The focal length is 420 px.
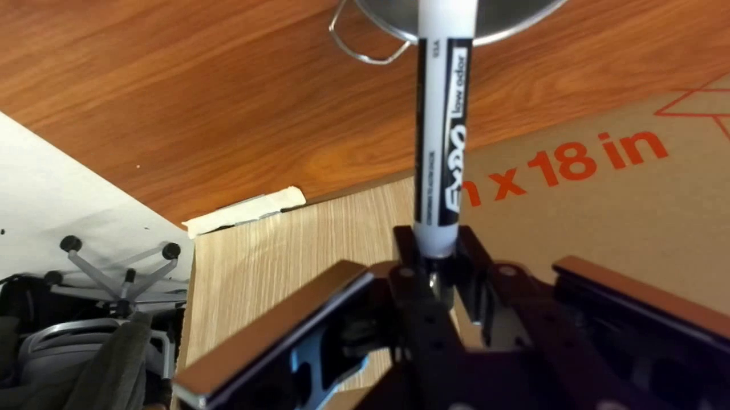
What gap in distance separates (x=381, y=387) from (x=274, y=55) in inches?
8.15

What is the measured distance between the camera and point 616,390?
0.072 m

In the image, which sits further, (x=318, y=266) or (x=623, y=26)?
(x=318, y=266)

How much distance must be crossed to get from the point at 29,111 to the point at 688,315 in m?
0.343

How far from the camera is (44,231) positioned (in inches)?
65.81

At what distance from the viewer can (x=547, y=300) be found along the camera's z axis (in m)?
0.104

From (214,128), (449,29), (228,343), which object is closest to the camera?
(228,343)

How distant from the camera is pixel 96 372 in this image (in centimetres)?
133.3

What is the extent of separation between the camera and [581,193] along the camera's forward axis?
0.266m

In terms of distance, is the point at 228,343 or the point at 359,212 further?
the point at 359,212

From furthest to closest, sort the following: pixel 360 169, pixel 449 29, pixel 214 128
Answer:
1. pixel 360 169
2. pixel 214 128
3. pixel 449 29

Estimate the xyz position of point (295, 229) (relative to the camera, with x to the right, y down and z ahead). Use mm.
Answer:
(-58, 19, 345)

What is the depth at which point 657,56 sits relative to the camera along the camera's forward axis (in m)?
0.257

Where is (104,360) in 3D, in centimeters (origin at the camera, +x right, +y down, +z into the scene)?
(-85.2, 50.3, 136.6)

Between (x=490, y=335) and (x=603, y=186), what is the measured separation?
0.190 meters

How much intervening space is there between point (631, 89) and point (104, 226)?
1881 mm

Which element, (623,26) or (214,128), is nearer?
(623,26)

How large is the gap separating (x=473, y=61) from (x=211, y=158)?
0.194 m

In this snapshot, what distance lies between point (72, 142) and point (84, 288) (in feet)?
6.624

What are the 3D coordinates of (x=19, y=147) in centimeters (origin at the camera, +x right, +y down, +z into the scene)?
(-108.2, -18.6, 131.0)

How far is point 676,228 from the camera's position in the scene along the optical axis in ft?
0.777

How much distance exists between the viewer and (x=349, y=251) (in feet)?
1.041

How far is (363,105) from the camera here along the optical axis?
0.904 ft
